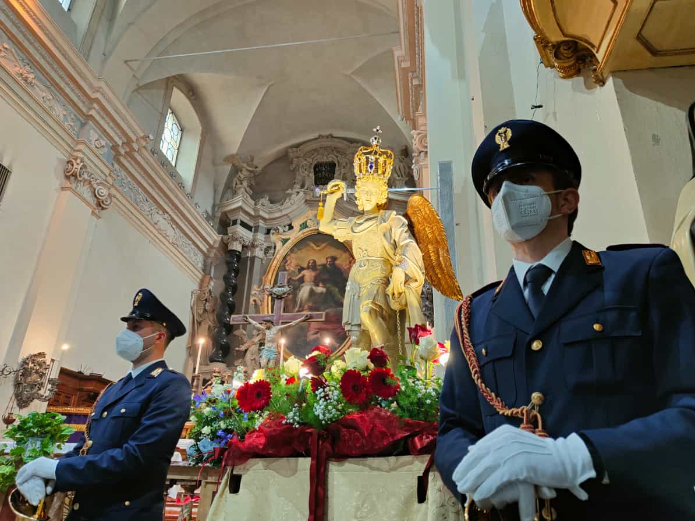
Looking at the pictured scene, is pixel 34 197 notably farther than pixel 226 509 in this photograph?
Yes

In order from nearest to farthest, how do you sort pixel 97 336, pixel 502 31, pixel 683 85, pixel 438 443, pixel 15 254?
pixel 438 443, pixel 683 85, pixel 502 31, pixel 15 254, pixel 97 336

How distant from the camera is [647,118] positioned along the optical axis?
6.13ft

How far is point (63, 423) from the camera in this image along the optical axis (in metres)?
2.62

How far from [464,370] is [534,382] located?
0.20 m

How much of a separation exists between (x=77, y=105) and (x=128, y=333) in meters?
7.81

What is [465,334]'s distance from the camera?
1.15m

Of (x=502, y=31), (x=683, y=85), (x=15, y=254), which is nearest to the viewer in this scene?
(x=683, y=85)

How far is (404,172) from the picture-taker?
13856 millimetres

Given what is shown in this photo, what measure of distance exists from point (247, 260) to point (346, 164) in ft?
13.0

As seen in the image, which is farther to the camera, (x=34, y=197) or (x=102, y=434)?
(x=34, y=197)

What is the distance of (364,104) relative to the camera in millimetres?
14483

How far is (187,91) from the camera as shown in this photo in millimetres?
13158

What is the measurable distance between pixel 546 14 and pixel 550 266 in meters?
1.50

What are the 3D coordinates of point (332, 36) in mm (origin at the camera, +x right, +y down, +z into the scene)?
(-395, -5758, 13053)

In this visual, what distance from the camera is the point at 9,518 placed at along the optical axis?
3.38 meters

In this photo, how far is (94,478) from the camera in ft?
6.22

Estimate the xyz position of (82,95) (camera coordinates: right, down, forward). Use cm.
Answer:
(-460, -287, 884)

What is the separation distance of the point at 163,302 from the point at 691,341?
11.3 metres

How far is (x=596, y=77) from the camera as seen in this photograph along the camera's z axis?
6.69 feet

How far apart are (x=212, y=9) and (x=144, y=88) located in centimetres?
254

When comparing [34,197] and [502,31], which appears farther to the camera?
[34,197]

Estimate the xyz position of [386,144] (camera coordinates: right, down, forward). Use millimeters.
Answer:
(1106, -3308, 14409)
